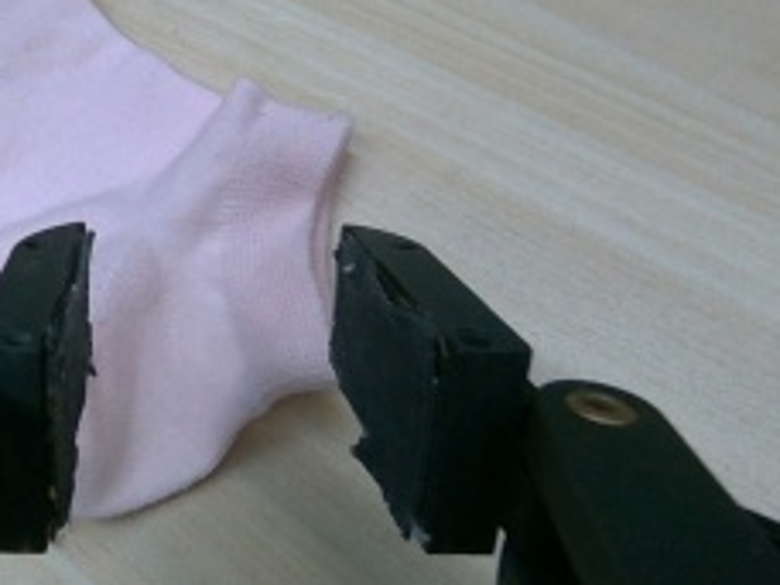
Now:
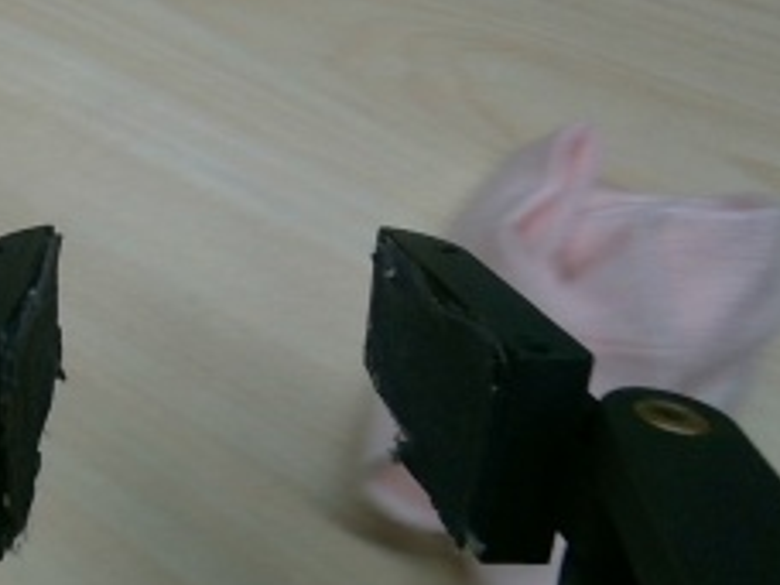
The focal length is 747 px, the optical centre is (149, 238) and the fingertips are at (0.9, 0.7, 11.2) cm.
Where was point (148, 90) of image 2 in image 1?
[495, 97]
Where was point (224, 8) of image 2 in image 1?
out of view
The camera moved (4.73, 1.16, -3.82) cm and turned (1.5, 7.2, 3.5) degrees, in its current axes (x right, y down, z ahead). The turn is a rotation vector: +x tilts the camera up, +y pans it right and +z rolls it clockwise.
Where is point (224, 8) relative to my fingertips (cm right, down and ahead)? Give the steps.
Match in image 1: out of view, so can't triangulate
Depth ≈ 22.1 cm
Right of the camera = (x - centre x) × depth / focal length = (224 - 149) × 22.1 / 747 = 2.2 cm
Down from the camera = (y - centre y) × depth / focal length = (8 - 238) × 22.1 / 747 = -6.8 cm
Offset = (right, down, depth) - fingertips = (2.2, -6.8, 22.1) - (0.9, 0.7, 11.2) = (1.3, -7.5, 10.9) cm
Would closing now pinch that exact spot? no
